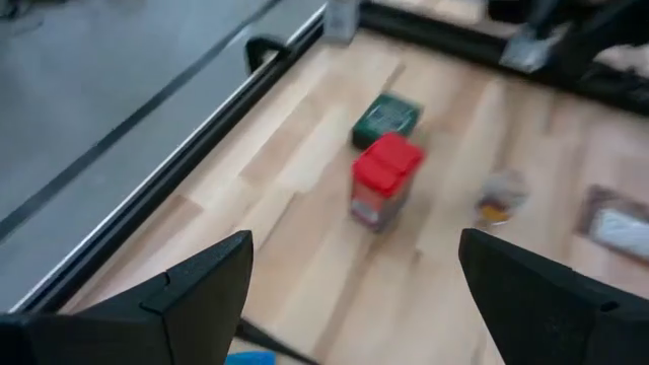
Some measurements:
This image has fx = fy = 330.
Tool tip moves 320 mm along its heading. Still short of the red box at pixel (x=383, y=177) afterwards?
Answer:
no
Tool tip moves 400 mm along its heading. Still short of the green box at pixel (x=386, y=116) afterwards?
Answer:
no
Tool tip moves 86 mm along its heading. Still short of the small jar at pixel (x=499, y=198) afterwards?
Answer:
yes
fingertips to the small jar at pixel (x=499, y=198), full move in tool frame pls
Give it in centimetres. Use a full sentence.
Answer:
Measured from the fingertips in the gripper's own frame, the small jar at pixel (x=499, y=198) lies 15.8 cm to the right, 6.6 cm down and 20.1 cm forward.
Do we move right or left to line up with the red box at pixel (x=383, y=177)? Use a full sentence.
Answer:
Measured against the claw, the red box at pixel (x=383, y=177) lies right.
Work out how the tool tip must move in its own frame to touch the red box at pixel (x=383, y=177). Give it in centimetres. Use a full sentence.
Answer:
Measured from the fingertips in the end effector's frame, the red box at pixel (x=383, y=177) lies 3.9 cm to the right, 3.8 cm down and 18.1 cm forward.
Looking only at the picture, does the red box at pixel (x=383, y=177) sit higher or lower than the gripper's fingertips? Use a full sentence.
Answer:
The red box at pixel (x=383, y=177) is higher in the picture.
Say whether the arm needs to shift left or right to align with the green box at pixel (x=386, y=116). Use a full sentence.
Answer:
To center on the green box at pixel (x=386, y=116), the arm must translate right.
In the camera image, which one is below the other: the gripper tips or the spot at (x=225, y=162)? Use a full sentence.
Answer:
The gripper tips appear below the spot at (x=225, y=162) in the camera image.
